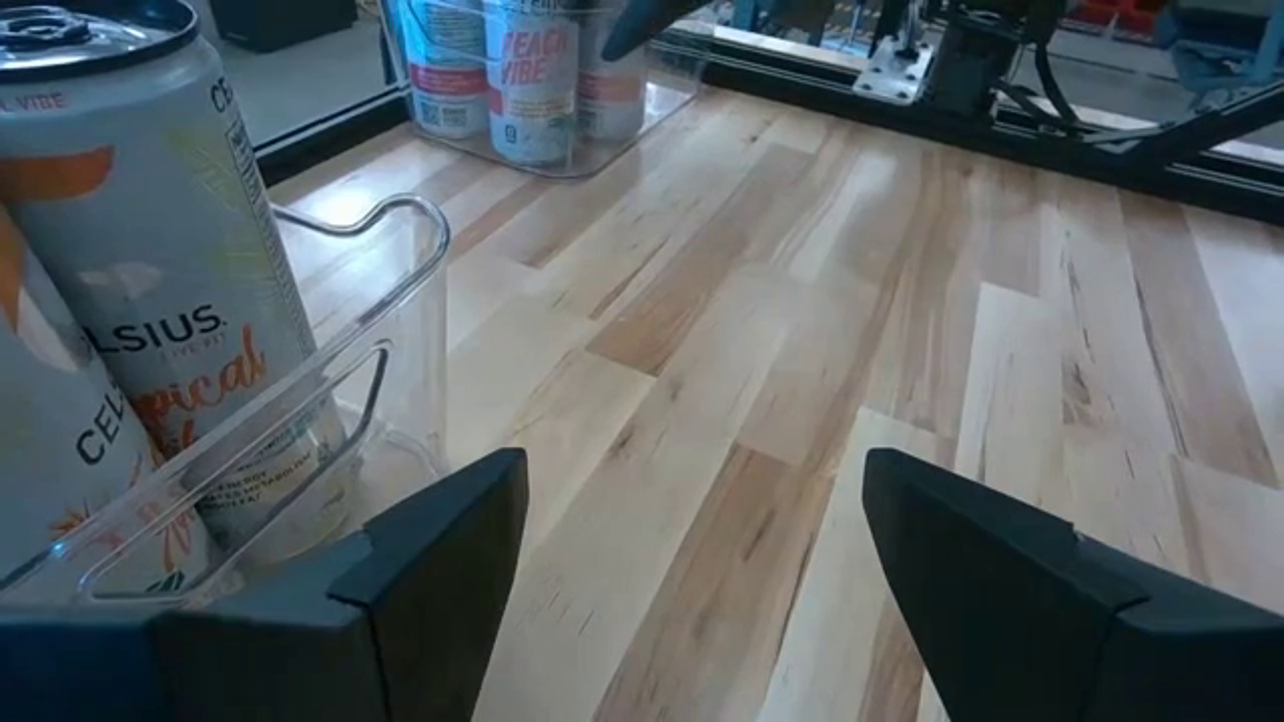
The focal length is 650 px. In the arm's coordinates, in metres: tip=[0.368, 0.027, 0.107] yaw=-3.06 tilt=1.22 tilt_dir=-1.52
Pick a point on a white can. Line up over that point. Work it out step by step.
White can: at (149, 301)
Where the gripper would land: below the picture
Offset right in the picture ~ -0.120 m
Offset up in the picture ~ 0.046 m
Picture right, in the arm's axes = (cos(yaw), sin(yaw)) = (cos(-3.06), sin(-3.06)) = (-0.997, -0.082)
Picture up, in the arm's axes = (-sin(yaw), cos(yaw)) = (0.082, -0.997)
Move = offset right * picture right + offset up * picture up = -0.120 * (-0.997, -0.082) + 0.046 * (0.082, -0.997) = (0.123, -0.036) m
Goal = tip + move = (0.368, 0.027) + (0.123, -0.036) = (0.491, -0.009) m
Distance to move = sqrt(0.123**2 + (-0.036)**2) = 0.128 m
Lined up already (within 0.02 m)? 0.128 >= 0.02, so no
